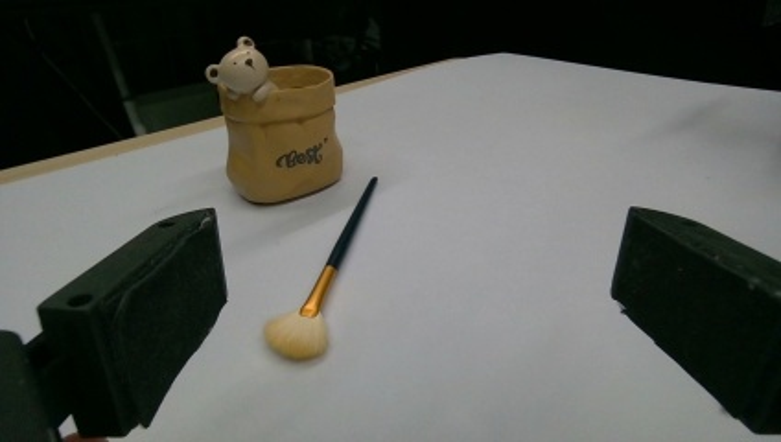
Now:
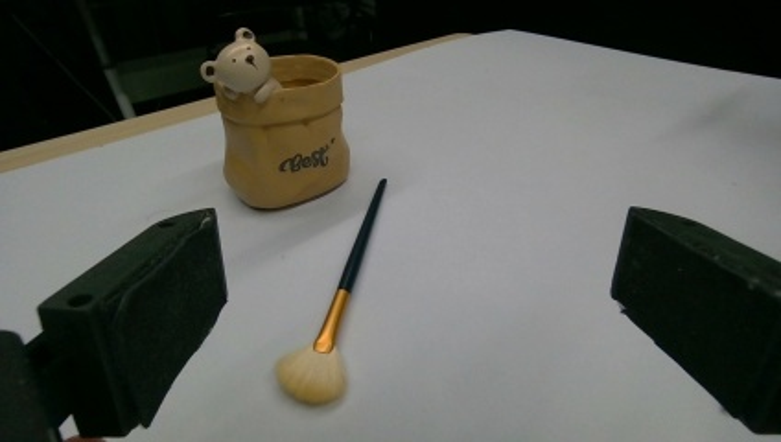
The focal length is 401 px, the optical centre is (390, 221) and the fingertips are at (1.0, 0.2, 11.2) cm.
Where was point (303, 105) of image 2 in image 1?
[297, 105]
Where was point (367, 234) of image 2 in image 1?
[356, 222]
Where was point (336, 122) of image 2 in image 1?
[329, 123]
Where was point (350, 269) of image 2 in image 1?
[338, 250]
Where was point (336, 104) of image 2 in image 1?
[328, 105]
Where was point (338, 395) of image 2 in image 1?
[320, 352]
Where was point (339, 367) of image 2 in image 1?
[323, 330]
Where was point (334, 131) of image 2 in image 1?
[327, 131]
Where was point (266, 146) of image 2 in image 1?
[264, 142]
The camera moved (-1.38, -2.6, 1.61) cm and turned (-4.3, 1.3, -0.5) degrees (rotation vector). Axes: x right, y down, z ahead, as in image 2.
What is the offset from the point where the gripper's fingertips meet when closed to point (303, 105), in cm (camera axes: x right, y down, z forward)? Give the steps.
Same point in image 1: (297, 105)
Lens distortion: small
Without the rotation = (297, 105) rotated by (4.3, -1.3, 0.5) degrees = (286, 70)
Disparity in y = 70 - 105 = -35 px
Pixels from centre = 70 - 221 = -151 px
Depth = (focal length * move down - pixels from centre * move ahead) / disparity = (401 * (-2.6) - (-151) * 1.61) / (-35) = (-1042.6 - (-243.11)) / (-35) = -799.49 / (-35) = 22.8 cm
Right of the camera = (x - centre x) * depth / focal length = (303 - 390) * 22.8 / 401 = -4.9 cm
Down from the camera = (y - centre y) * depth / focal length = (105 - 221) * 22.8 / 401 = -6.6 cm
From the fingertips = (right, down, depth) - fingertips = (-4.9, -6.6, 22.8) - (1.0, 0.2, 11.2) = (-5.9, -6.8, 11.6) cm
Is that point where the fingertips would close? no
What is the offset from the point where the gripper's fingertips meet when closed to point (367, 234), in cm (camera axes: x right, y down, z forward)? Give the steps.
Same point in image 1: (356, 222)
Lens distortion: small
Without the rotation = (356, 222) rotated by (4.3, -1.3, 0.5) degrees = (347, 191)
Disparity in y = 191 - 234 = -43 px
Pixels from centre = 191 - 221 = -30 px
Depth = (focal length * move down - pixels from centre * move ahead) / disparity = (401 * (-2.6) - (-30) * 1.61) / (-43) = (-1042.6 - (-48.3)) / (-43) = -994.3 / (-43) = 23.1 cm
Right of the camera = (x - centre x) * depth / focal length = (367 - 390) * 23.1 / 401 = -1.3 cm
Down from the camera = (y - centre y) * depth / focal length = (234 - 221) * 23.1 / 401 = 0.7 cm
From the fingertips = (right, down, depth) - fingertips = (-1.3, 0.7, 23.1) - (1.0, 0.2, 11.2) = (-2.3, 0.5, 11.9) cm
Is that point where the fingertips would close? no
